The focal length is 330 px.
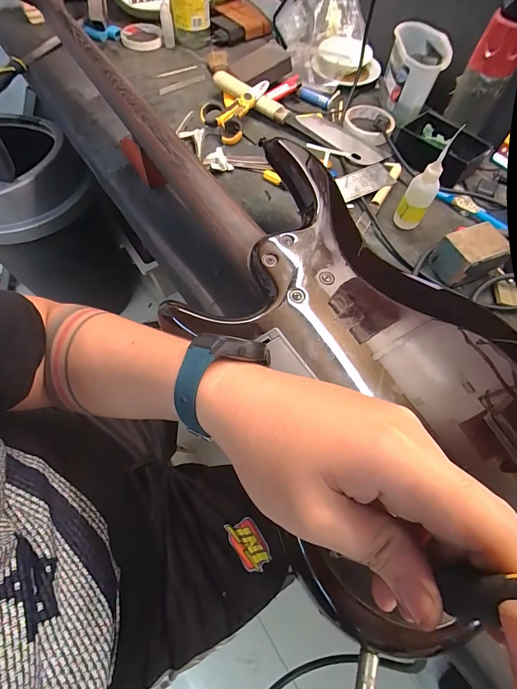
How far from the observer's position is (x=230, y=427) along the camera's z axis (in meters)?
0.177

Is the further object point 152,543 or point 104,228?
point 104,228

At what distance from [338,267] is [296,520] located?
2.788ft

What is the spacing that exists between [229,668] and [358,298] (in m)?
1.015

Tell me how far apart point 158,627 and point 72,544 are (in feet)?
0.550

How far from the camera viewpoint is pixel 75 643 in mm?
253

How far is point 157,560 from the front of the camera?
383 mm

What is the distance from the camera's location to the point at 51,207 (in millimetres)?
776

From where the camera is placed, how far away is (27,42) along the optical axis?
2.293ft

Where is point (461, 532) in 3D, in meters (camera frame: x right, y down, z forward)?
(0.076, 0.071, 0.123)

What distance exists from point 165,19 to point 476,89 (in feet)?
2.029

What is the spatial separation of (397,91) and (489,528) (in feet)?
2.293

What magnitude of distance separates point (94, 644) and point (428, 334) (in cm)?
91.6

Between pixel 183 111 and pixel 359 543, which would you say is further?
pixel 183 111

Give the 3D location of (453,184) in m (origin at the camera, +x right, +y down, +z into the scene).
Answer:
(0.303, -0.249, 0.509)

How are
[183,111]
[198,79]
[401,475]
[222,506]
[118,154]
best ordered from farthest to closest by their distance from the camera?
[198,79] → [183,111] → [118,154] → [222,506] → [401,475]

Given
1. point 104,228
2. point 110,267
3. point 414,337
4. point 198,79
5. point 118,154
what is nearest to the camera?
point 118,154

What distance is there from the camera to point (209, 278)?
43.8 cm

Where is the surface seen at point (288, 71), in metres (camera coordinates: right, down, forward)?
(0.057, -0.520, 0.623)

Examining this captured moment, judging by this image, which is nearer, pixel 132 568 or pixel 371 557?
pixel 371 557

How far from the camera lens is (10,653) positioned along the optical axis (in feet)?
0.702

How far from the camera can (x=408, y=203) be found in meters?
0.448

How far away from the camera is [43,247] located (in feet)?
3.427
